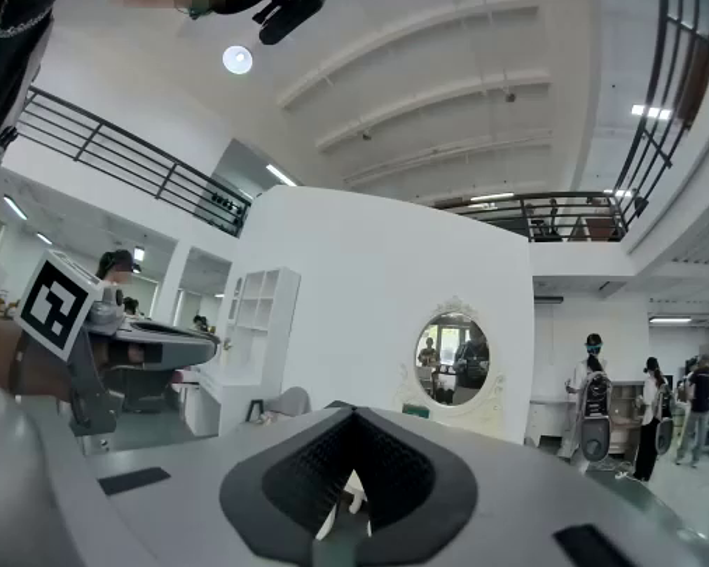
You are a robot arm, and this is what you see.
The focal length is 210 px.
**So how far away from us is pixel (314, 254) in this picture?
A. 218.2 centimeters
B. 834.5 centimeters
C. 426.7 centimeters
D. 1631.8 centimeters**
A

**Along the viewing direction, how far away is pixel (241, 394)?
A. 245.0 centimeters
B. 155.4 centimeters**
B

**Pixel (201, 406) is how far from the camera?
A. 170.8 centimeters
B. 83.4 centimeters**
A

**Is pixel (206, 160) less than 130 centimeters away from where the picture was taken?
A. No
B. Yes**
A

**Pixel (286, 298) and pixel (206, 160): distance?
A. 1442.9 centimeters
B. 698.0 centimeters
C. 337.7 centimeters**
C

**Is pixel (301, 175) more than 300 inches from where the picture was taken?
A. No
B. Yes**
A

